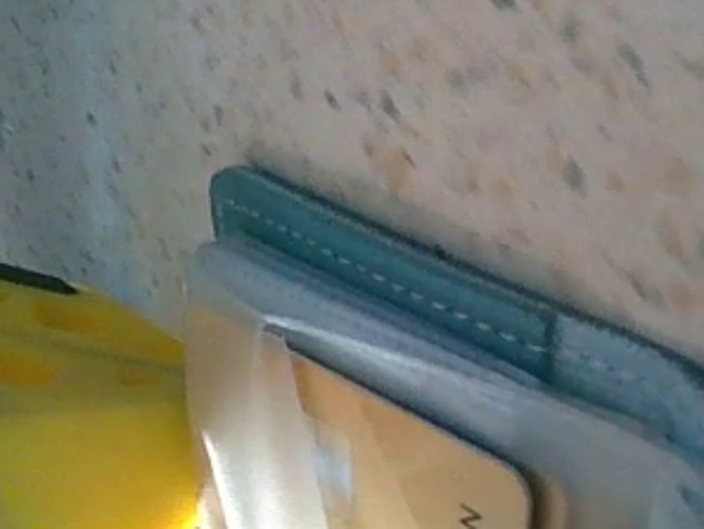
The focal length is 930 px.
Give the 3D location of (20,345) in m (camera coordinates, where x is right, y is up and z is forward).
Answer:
(-0.043, -0.011, 0.127)

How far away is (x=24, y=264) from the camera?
20.6cm

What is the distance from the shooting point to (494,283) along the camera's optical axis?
9.0 cm

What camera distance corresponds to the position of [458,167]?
0.093m

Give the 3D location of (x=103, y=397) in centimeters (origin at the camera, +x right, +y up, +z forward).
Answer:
(-3.0, -1.7, 11.9)

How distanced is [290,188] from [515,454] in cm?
5.0

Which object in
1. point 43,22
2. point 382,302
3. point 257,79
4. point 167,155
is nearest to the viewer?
point 382,302

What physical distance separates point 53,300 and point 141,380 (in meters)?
0.026

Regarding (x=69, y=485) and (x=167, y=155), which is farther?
(x=167, y=155)

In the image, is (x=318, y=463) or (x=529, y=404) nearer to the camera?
(x=529, y=404)

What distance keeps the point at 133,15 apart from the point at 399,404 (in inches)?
3.12

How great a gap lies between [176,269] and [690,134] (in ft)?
0.310

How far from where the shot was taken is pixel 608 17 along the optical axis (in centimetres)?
7.5

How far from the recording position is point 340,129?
10.8 centimetres

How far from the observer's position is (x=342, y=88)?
106 millimetres

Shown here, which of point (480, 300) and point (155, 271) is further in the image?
point (155, 271)

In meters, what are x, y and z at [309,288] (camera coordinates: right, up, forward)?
(-0.004, -0.003, 0.102)

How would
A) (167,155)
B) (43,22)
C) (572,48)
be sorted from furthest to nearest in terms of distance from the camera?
(43,22)
(167,155)
(572,48)

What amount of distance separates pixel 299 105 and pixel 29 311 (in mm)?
53

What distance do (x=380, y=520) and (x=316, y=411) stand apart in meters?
0.014

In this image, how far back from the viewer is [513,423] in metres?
0.081

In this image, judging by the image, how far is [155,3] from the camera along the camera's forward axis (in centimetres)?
13.7

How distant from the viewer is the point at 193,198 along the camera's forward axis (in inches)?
5.47
